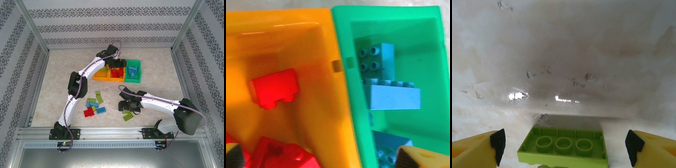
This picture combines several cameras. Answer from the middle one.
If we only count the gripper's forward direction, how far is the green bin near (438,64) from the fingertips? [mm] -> Around 108 millimeters.
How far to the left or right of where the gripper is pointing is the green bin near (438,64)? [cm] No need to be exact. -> 12 centimeters right.
